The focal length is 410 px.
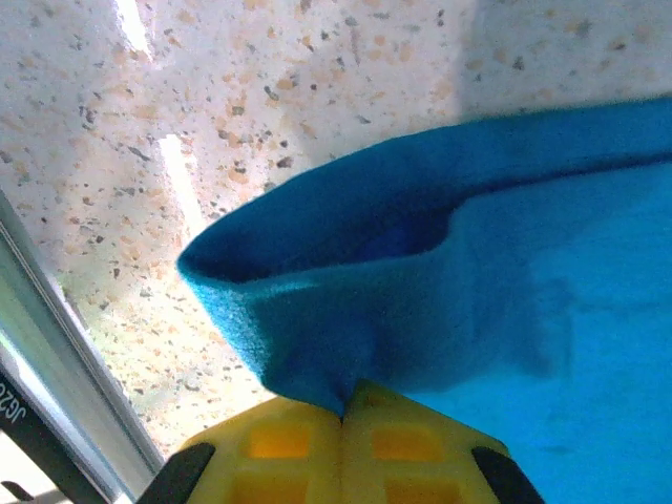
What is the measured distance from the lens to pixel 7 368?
0.122m

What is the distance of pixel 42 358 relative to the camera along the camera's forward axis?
0.392ft

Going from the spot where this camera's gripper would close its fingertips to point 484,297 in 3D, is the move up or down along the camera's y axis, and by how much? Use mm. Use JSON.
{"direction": "up", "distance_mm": 23}

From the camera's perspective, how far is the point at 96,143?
0.276ft

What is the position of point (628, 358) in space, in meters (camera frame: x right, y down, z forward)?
(0.085, 0.031, 0.118)

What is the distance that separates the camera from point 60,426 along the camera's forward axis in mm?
140

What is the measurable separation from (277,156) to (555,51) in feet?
0.191

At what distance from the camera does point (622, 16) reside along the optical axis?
74mm

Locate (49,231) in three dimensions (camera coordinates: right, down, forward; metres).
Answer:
(-0.067, -0.005, 0.095)

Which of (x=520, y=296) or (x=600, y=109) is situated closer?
(x=600, y=109)

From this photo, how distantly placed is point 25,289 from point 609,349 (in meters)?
0.160

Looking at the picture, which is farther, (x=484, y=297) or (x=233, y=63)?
(x=484, y=297)

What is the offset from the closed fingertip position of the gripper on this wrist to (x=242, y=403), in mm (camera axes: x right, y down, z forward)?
(-33, 17, 43)

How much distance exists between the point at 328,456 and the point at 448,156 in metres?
0.060

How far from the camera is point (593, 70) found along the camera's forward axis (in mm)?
79

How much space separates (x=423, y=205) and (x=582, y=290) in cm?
5.2

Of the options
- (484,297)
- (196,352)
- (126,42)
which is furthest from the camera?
(196,352)

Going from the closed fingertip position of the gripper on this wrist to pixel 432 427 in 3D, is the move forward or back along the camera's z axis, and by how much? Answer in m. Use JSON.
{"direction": "back", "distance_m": 0.025}

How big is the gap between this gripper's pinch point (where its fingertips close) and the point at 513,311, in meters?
0.050

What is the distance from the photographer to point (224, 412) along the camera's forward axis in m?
0.138

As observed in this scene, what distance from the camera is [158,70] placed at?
0.251 ft

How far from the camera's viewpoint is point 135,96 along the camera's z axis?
7.9 centimetres

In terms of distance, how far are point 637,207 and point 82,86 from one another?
11.7cm

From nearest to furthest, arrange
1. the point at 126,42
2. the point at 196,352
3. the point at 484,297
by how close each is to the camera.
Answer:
the point at 126,42, the point at 484,297, the point at 196,352

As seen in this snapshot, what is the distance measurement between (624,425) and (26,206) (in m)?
0.186

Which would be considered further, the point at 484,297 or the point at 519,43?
the point at 484,297

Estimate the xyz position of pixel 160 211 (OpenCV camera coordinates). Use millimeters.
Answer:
(-40, -9, 94)
